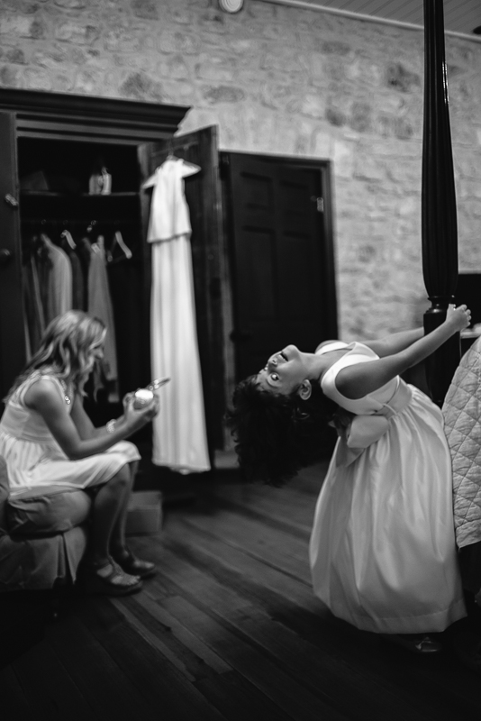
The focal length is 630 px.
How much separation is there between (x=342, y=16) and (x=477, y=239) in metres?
2.27

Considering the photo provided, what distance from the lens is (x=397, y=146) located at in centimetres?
541

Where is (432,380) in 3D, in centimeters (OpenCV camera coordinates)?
(61, 6, 201)

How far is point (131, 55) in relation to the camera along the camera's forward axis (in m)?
4.39

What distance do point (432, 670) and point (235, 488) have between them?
2.41m

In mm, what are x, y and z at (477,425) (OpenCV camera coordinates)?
(652, 179, 1739)

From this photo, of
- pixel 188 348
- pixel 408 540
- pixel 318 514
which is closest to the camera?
pixel 408 540

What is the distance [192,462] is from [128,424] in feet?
3.92

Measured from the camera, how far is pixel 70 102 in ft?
11.5

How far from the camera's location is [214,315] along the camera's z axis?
12.0 feet

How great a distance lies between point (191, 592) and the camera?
2.37m

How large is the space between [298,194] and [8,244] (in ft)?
7.42

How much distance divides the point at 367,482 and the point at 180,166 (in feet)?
7.89

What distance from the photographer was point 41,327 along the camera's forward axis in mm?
3727

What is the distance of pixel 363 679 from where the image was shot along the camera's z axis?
66.6 inches

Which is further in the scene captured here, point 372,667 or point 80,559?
point 80,559

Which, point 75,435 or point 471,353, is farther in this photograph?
point 75,435

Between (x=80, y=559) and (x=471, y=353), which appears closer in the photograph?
(x=471, y=353)

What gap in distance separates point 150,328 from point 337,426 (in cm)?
200

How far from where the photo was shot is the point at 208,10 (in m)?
4.64

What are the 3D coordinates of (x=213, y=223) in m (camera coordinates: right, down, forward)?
(-0.15, -0.77, 3.59)

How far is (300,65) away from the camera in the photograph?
196 inches

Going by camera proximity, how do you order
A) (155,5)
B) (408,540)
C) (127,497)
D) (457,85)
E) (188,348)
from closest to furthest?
(408,540) → (127,497) → (188,348) → (155,5) → (457,85)
